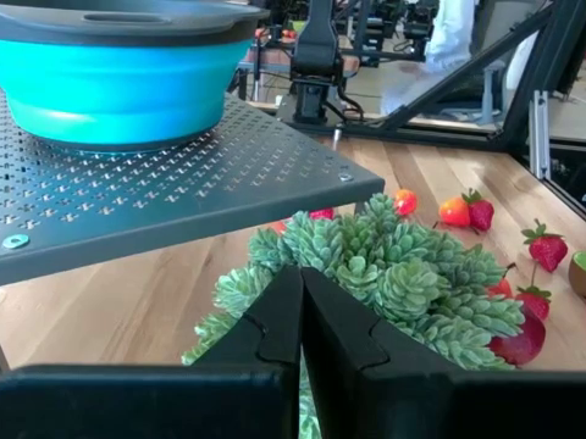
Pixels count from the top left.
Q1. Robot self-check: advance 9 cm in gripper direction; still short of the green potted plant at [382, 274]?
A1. No

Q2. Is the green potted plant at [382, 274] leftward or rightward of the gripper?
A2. Right

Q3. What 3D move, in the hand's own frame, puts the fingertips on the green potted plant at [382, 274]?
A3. Right: 4.0 cm; down: 2.1 cm; forward: 5.0 cm

